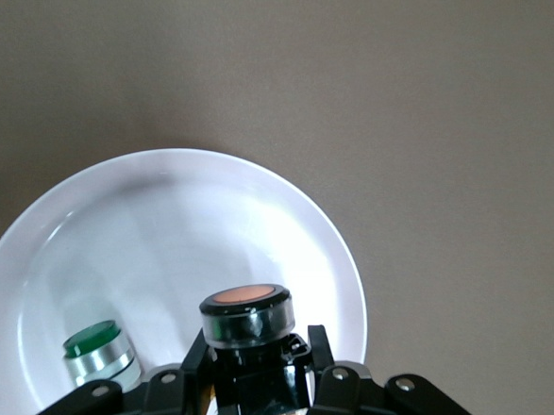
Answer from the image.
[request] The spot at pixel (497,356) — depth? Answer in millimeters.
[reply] ~224mm
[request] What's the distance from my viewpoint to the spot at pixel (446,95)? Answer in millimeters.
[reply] ~208mm
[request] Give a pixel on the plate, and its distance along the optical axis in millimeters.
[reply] (198,230), 183mm
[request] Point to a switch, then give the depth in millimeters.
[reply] (247,315), 124mm
